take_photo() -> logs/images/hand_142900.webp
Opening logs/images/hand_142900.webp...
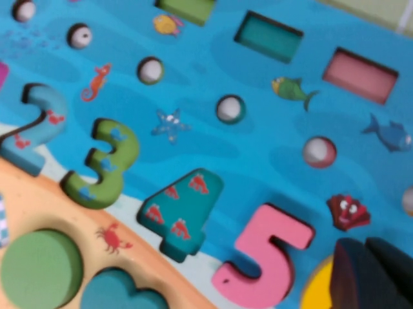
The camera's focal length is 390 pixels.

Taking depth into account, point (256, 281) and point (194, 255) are 26 mm apart.
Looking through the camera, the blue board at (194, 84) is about 155 mm away.
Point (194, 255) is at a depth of 148 mm.
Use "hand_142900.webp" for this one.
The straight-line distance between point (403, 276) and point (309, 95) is 75 mm.
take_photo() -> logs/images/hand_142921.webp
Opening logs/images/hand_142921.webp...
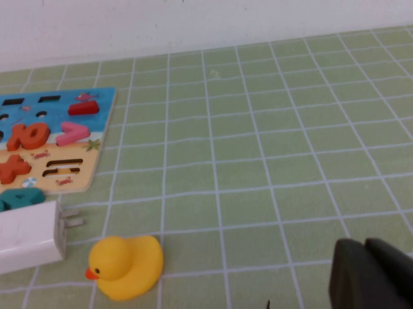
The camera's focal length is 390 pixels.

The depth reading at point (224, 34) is 472 mm.
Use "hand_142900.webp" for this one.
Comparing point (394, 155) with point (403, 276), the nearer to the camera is point (403, 276).
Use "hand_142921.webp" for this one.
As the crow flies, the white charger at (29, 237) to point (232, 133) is 192 mm.
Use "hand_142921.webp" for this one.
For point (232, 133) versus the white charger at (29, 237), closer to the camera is the white charger at (29, 237).
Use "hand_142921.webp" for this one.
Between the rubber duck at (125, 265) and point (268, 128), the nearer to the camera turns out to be the rubber duck at (125, 265).
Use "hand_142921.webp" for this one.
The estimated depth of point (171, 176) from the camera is 329 mm.
